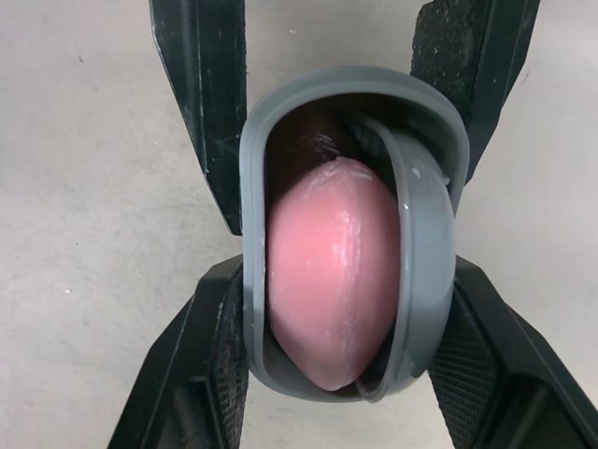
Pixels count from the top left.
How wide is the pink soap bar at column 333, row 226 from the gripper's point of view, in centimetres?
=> Something like 2.3 cm.
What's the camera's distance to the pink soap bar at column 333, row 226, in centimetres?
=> Somewhere near 6.0 cm.
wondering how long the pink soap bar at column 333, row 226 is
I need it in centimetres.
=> Around 4.3 cm long.
